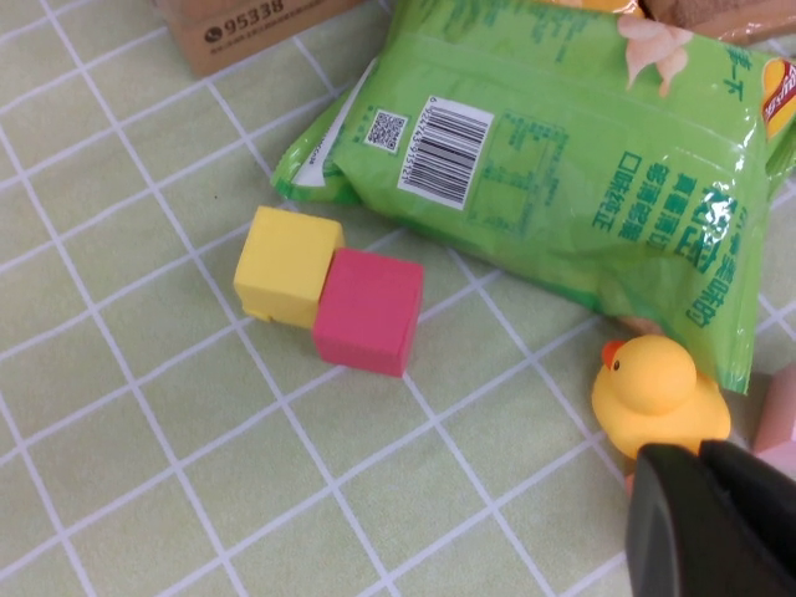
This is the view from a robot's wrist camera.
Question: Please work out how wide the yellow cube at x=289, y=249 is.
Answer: 3.6 cm

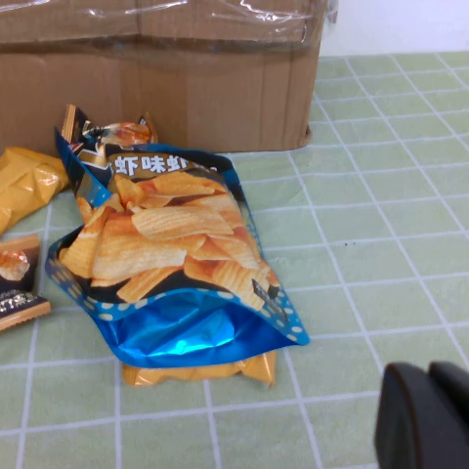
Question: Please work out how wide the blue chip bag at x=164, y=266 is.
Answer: 12.1 cm

